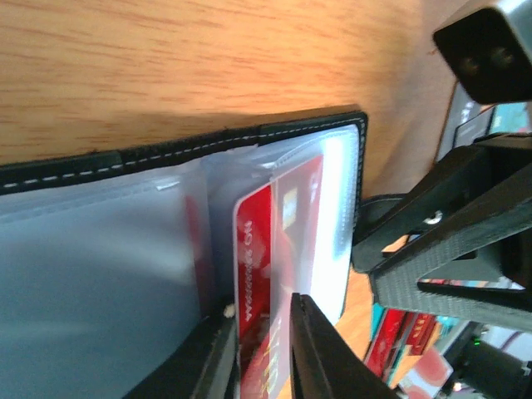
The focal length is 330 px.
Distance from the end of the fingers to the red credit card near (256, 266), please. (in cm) approx. 1.7 centimetres
